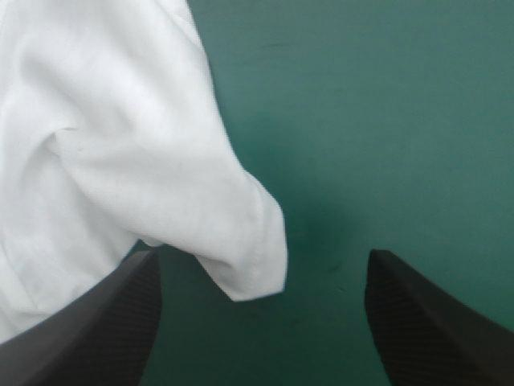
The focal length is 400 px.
The T-shirt @ column 116, row 153 is located 90 mm from the end effector's fingertips.
